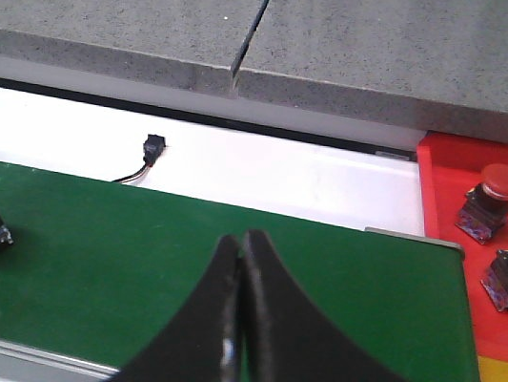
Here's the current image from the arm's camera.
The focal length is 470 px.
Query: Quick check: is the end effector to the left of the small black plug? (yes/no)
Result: no
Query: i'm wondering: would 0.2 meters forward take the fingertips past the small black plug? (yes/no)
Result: no
